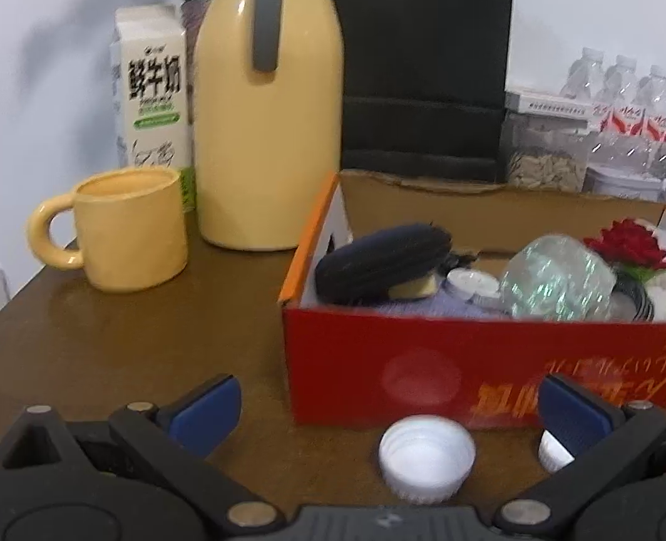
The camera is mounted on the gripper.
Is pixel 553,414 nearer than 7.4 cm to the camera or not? No
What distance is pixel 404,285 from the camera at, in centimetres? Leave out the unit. 27.4
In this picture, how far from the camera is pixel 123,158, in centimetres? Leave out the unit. 46.8
